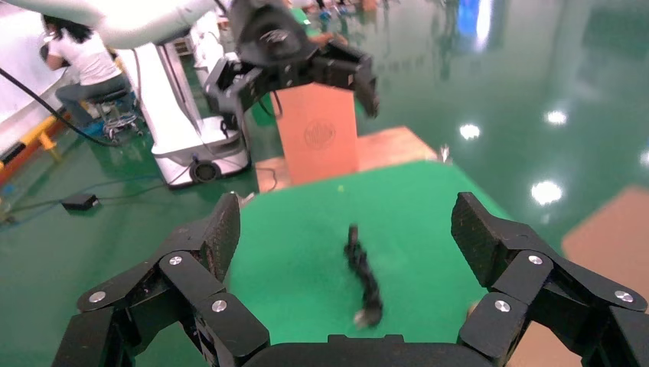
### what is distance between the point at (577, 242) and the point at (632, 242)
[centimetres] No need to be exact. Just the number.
6

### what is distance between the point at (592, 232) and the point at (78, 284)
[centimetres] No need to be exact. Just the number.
92

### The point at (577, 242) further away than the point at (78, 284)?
nope

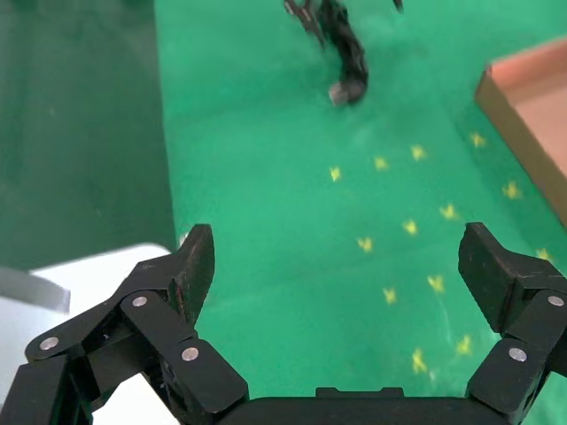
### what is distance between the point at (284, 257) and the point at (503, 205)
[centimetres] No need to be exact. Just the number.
24

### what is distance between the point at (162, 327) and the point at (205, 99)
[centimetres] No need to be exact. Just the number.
45

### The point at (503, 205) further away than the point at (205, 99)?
nope

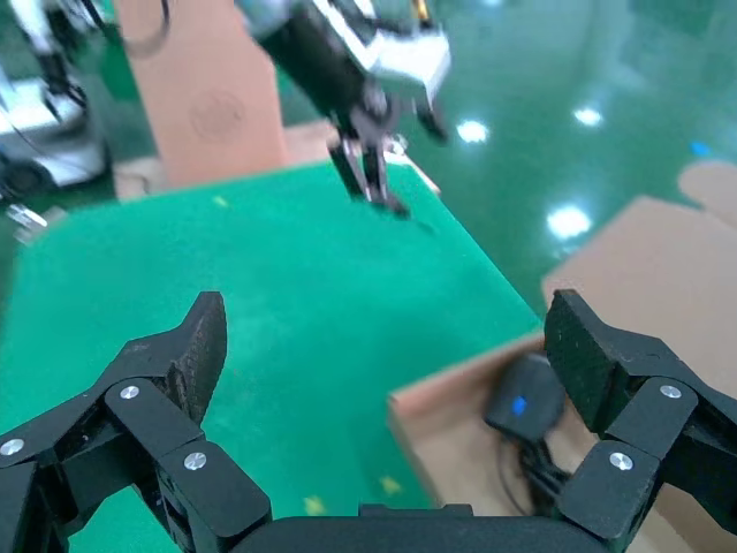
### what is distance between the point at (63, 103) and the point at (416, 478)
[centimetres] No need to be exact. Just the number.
177

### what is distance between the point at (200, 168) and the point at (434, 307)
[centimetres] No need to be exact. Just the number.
116

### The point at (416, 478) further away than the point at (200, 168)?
nope

